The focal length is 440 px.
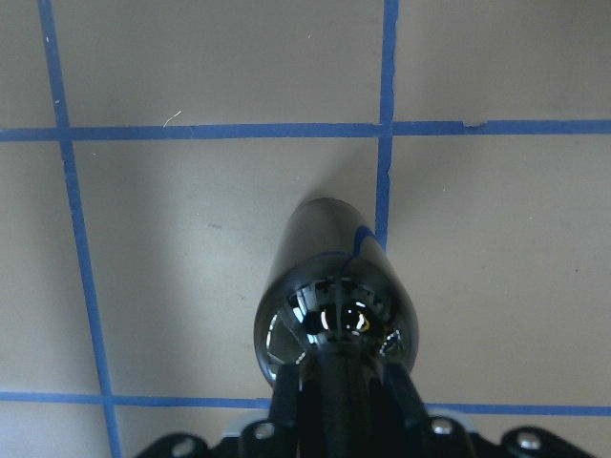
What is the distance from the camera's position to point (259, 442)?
108 millimetres

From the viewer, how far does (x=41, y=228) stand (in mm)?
357

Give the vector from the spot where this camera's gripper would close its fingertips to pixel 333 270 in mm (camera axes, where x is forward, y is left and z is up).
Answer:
(25, 1, 42)

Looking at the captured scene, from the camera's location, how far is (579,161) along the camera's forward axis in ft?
1.045

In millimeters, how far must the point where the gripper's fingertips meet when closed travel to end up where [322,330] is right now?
23

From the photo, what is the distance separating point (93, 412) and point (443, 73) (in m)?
0.418

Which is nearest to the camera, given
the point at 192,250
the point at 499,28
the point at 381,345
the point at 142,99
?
the point at 381,345

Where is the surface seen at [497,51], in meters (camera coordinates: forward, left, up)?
(0.300, -0.127, 0.120)

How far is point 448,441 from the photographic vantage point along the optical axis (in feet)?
0.350

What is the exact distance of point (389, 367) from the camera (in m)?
0.155

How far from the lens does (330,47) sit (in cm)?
30.6

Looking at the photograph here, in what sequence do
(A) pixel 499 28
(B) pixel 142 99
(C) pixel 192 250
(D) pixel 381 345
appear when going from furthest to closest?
1. (C) pixel 192 250
2. (B) pixel 142 99
3. (A) pixel 499 28
4. (D) pixel 381 345

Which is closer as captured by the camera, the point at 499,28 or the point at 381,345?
the point at 381,345

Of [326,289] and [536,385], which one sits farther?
[536,385]

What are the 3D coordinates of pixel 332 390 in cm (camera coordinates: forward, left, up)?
(13.8, -0.7, -5.2)

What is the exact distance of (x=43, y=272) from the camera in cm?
36.8

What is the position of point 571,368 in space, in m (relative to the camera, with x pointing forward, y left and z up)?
(0.367, -0.218, -0.119)

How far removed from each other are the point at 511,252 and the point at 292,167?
0.181 metres

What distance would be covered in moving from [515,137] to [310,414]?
265 mm

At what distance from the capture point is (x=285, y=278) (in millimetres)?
192

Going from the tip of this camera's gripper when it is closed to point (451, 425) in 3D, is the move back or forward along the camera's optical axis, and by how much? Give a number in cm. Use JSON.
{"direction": "back", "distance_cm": 4.7}

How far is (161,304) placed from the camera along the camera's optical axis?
371mm

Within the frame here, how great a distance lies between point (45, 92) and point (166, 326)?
0.676ft

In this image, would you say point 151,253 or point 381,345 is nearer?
point 381,345

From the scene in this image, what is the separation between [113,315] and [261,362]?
24.1 centimetres

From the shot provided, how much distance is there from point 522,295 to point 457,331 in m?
0.059

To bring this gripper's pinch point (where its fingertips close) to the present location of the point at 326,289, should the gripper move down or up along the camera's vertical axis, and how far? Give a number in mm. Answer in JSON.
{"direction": "up", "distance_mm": 34}
